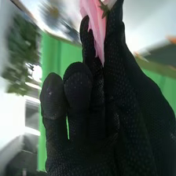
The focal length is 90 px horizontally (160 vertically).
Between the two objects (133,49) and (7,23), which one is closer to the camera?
(133,49)

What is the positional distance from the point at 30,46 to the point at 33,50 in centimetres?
10.5

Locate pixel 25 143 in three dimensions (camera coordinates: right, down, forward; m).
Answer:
(-2.339, 1.162, 3.247)

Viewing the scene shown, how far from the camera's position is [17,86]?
2555mm

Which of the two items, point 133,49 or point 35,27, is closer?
point 133,49

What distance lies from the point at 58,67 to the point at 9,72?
211.9 cm

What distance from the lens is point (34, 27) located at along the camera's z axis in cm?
256.2

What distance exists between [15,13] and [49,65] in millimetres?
2126

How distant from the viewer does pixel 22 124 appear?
3186mm

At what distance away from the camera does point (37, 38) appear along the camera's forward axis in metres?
2.687

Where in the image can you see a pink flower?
(96, 20)

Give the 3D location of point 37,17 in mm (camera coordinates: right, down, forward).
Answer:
(-134, -102, 229)

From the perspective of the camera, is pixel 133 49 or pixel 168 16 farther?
pixel 133 49

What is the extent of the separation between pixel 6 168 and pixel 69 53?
3.209 meters

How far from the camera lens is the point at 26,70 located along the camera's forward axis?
2649 millimetres

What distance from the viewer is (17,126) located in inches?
118.33

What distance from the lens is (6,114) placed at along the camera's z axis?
2.577 metres

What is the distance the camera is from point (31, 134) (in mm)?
3267
